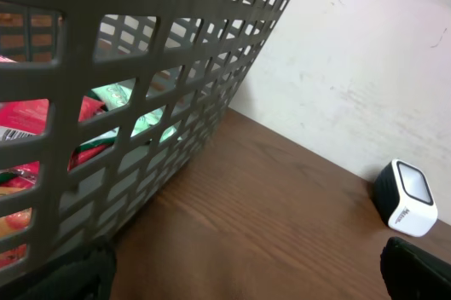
Operator: To put the white barcode scanner where the basket at (x=75, y=47) is, should it go right or left in the photo?
Robot: left
Operator: to bring the white barcode scanner to the basket at (x=75, y=47), closer to camera or farther from camera?
Robot: closer
Operator: Looking at the gripper camera image, is the white barcode scanner wider than 80 millimetres? Return a boolean.
Robot: true
Operator: Quick one: in the image, is the basket at (x=75, y=47) down or up from the white barcode scanner?
Robot: up
